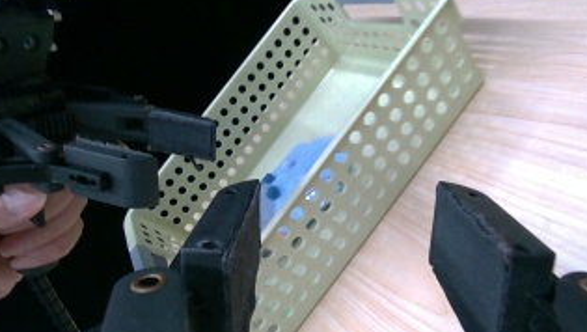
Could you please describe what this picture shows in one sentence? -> A pale, perforated basket with a soft-looking blue item inside sits on a light wood-grain surface, with black gripper jaws in the foreground and a hand beside another black gripper at the left.
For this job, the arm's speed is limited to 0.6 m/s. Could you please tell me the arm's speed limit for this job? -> 0.6 m/s
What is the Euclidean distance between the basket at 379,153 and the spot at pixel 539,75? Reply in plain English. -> Straight line: 12.3 cm.
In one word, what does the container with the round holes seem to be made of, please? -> Plastic
